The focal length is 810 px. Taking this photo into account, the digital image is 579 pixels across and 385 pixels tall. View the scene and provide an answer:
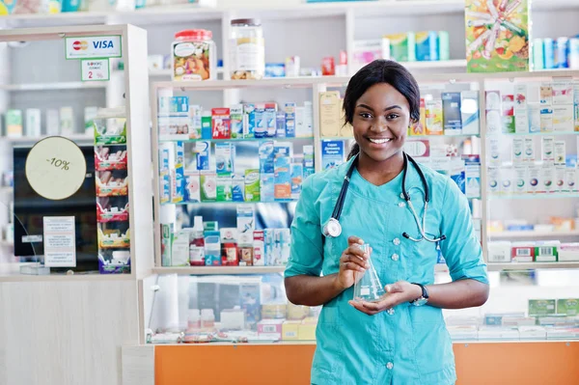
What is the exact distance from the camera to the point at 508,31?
367 centimetres

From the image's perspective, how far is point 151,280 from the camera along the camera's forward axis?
3.77 m

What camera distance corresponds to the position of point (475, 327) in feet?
12.1

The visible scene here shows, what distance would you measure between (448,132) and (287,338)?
1208mm

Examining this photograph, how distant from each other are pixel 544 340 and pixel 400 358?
1937 millimetres

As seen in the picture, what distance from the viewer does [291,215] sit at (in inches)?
154

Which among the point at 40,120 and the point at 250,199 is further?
the point at 40,120

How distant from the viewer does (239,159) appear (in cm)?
389

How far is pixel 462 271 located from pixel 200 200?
2044 mm

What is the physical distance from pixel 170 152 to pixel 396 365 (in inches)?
86.5

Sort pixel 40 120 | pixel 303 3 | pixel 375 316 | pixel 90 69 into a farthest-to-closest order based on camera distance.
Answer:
pixel 303 3
pixel 40 120
pixel 90 69
pixel 375 316

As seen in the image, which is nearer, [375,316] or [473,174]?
[375,316]

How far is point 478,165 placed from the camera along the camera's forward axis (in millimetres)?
3752

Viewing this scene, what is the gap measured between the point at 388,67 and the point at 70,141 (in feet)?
7.09

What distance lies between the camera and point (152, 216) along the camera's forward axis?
3.92m

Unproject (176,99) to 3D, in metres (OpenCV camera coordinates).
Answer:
(-0.54, -0.44, 3.82)

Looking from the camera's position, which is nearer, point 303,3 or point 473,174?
point 473,174

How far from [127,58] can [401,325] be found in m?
2.17

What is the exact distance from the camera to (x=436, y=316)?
198 centimetres

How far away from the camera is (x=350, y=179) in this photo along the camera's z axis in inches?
78.8

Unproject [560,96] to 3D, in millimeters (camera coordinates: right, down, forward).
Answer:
(1247, -445, 3727)

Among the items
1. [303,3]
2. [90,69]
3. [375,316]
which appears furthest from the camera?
[303,3]

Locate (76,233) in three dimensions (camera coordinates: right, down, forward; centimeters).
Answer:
(-99, 19, 376)
